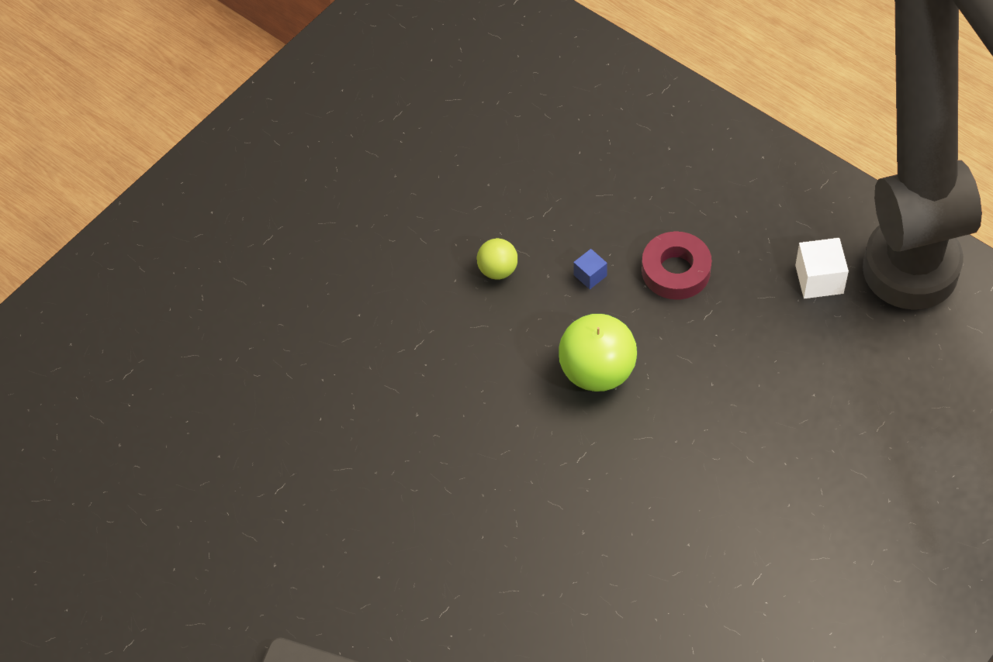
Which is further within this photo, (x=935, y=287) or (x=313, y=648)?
(x=935, y=287)

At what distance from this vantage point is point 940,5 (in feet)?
5.54

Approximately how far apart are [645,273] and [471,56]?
33.6 centimetres

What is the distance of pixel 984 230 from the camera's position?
9.881 feet

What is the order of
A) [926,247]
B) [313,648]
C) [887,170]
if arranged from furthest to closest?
1. [887,170]
2. [926,247]
3. [313,648]

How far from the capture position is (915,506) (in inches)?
70.84

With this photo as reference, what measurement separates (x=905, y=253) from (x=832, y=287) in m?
0.08

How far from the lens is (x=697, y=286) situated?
191.5 cm

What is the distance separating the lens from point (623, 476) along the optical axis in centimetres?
182.5

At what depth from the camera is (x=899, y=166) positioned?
1806 millimetres

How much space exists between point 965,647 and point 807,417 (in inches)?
10.23

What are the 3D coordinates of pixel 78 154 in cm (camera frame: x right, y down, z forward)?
(-66.1, -27.9, 314.2)

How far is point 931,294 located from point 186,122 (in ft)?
5.25

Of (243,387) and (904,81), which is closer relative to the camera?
(904,81)

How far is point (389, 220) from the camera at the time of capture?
1.98 meters

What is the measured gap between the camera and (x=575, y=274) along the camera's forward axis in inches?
76.35

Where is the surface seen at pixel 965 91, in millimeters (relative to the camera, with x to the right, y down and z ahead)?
(745, -380, 3153)

